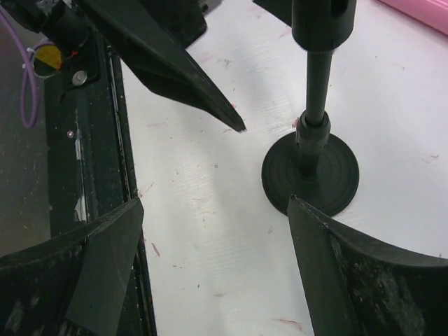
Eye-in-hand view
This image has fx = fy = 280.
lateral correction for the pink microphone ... right
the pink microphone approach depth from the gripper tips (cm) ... 26.2
